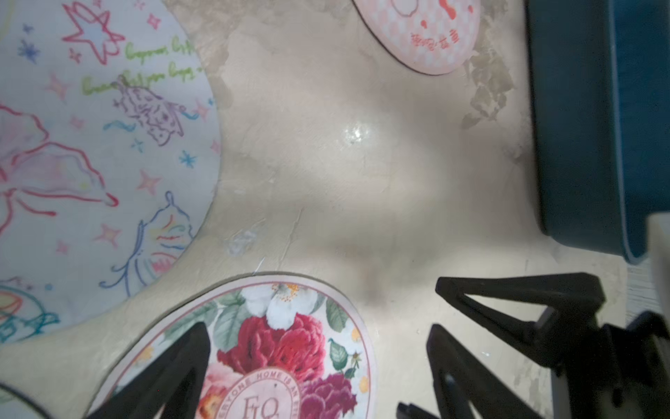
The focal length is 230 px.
right of the claw: the doodle coaster located at [110, 137]? Yes or no?

No.

Along the approach axis, how far is the doodle coaster located at [110, 137] ahead of the jaws? Answer in centimeters.

5.3 cm.

How much up or down, in end-effector terms, separates the jaws' aim from the doodle coaster located at [110, 137]? Answer in centimeters.

6.4 cm up.

